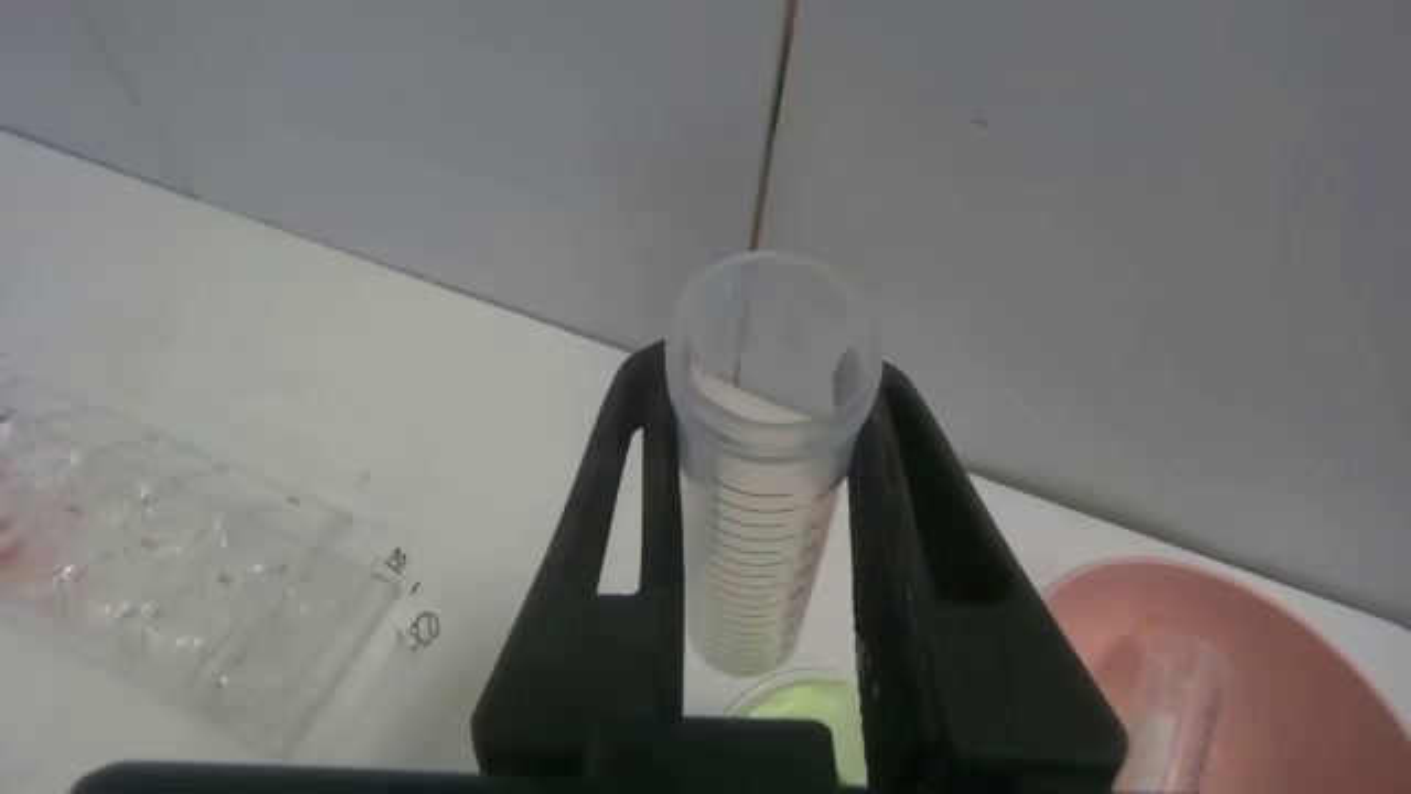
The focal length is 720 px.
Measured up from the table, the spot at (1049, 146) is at 19 centimeters.
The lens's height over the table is 33 centimeters.
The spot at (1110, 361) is 10 centimeters above the table.
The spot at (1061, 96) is 21 centimeters above the table.
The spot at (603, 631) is 26 centimeters above the table.
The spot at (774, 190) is 14 centimeters above the table.
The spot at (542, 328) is 0 centimeters above the table.
